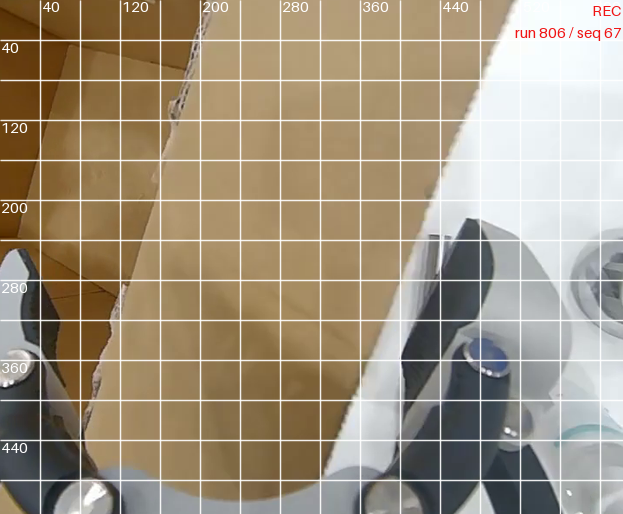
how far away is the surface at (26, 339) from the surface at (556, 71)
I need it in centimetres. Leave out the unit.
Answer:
30.1
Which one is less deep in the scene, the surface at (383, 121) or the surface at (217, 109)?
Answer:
surface at (383, 121)
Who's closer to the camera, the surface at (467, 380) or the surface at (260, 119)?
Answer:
surface at (467, 380)
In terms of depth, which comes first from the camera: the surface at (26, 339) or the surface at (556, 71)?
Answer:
surface at (26, 339)
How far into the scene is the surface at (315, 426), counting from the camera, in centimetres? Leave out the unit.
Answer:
13.3
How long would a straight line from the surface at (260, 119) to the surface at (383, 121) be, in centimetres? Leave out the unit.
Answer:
4.4
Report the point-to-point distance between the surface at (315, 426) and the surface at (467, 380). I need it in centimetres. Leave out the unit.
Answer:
6.8
